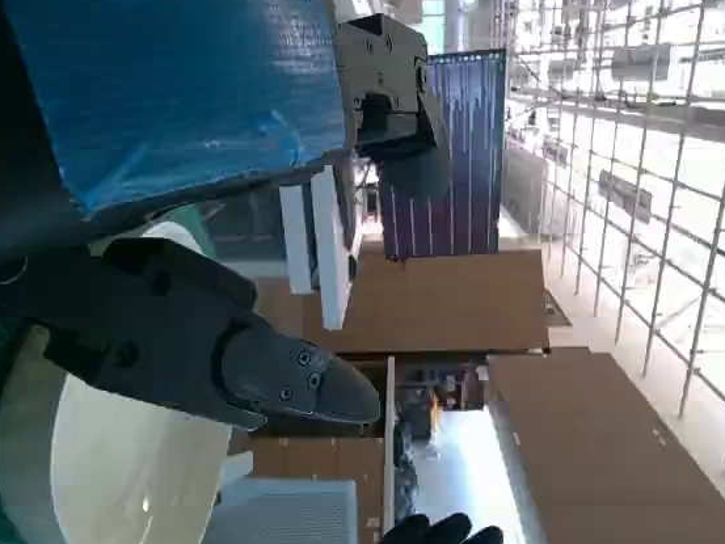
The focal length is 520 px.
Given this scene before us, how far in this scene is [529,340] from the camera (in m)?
3.64

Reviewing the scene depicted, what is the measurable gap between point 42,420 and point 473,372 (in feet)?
11.75

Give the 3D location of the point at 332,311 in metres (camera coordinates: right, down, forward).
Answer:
(-0.087, 0.115, 1.498)

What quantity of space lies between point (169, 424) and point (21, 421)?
20.9 centimetres

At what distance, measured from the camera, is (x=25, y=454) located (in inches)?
9.58

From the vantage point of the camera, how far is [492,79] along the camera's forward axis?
4.719 ft

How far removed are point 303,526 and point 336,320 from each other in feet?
2.00

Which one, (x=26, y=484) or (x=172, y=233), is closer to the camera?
(x=26, y=484)

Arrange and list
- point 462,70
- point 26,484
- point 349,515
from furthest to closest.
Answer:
point 462,70, point 349,515, point 26,484

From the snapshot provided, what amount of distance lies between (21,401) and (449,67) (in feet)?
4.62

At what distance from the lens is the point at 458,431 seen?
3352mm

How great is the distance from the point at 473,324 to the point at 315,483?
9.313ft

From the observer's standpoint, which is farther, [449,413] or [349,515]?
[449,413]

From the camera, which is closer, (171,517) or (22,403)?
(22,403)

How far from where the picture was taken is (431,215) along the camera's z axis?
163.8 centimetres

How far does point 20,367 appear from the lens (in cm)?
26.2

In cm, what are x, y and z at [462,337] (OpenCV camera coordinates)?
(72.4, 47.7, 373.4)

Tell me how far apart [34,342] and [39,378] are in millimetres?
29

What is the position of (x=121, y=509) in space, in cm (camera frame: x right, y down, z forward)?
(-17.7, 17.4, 37.1)

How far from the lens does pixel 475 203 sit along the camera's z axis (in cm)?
159.5

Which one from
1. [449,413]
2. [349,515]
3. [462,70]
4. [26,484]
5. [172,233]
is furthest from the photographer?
[449,413]

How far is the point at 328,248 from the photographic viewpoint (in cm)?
141.5

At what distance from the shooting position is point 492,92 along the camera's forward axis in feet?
4.76
